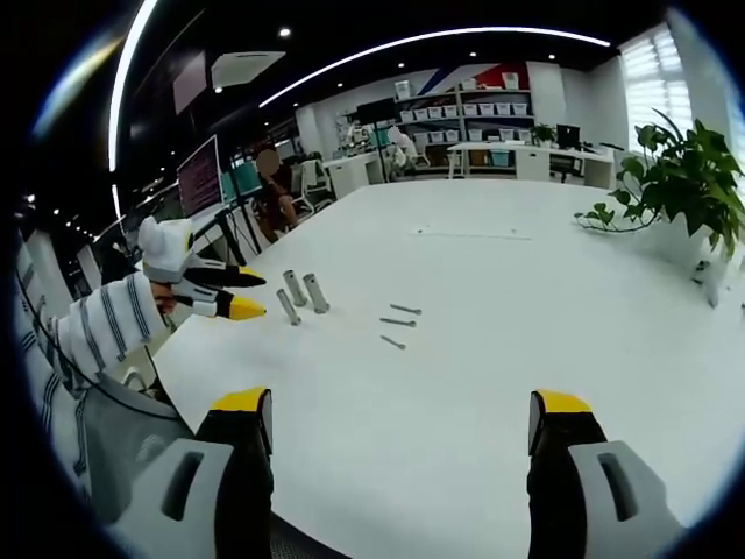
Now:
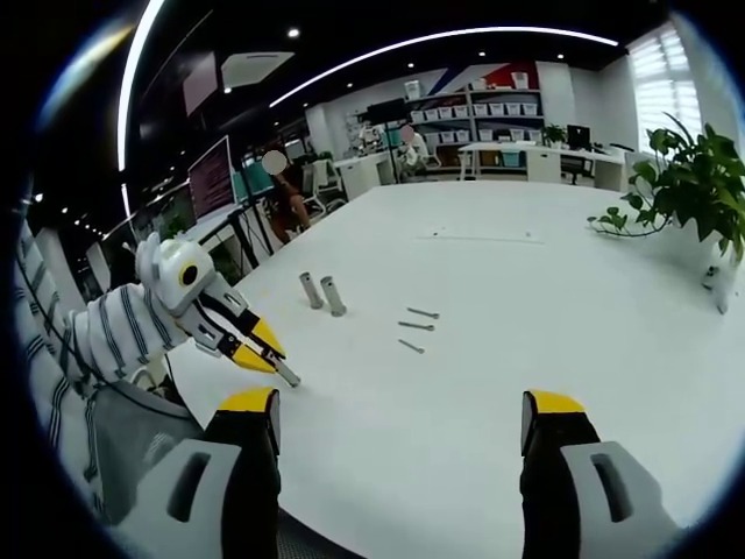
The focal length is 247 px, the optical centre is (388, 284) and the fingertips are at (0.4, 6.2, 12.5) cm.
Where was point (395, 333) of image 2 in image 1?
[377, 330]
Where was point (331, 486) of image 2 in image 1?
[319, 486]
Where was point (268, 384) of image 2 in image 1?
[258, 384]
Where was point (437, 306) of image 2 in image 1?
[420, 303]
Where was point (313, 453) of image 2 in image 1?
[301, 453]
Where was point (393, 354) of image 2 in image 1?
[376, 351]
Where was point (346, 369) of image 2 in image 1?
[329, 367]
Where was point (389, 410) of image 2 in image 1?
[372, 408]
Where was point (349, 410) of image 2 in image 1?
[334, 409]
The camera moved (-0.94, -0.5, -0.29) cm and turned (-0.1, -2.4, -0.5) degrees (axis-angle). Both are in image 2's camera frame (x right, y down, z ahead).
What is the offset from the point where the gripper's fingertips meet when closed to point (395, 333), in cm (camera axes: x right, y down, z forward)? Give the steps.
In image 1: (377, 330)
Lens distortion: small
Without the rotation = (377, 330) rotated by (0.1, 2.4, 0.5) degrees = (387, 329)
Disparity in x = 387 - 395 = -8 px, too small to triangulate
Depth ≈ 33.4 cm
Right of the camera = (x - centre x) × depth / focal length = (395 - 388) × 33.4 / 247 = 0.9 cm
Down from the camera = (y - centre y) × depth / focal length = (333 - 284) × 33.4 / 247 = 6.6 cm
Offset = (right, down, depth) - fingertips = (0.9, 6.6, 33.4) - (0.4, 6.2, 12.5) = (0.5, 0.4, 20.9) cm
Between the fingers? no
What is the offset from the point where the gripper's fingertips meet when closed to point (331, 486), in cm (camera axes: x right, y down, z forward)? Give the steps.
In image 1: (319, 486)
Lens distortion: too large to triangulate
Depth ≈ 17.3 cm
Right of the camera ≈ -5.6 cm
Down from the camera ≈ 19.4 cm
Offset = (right, down, depth) - fingertips = (-5.6, 19.4, 17.3) - (0.4, 6.2, 12.5) = (-6.0, 13.2, 4.8) cm
Between the fingers? no
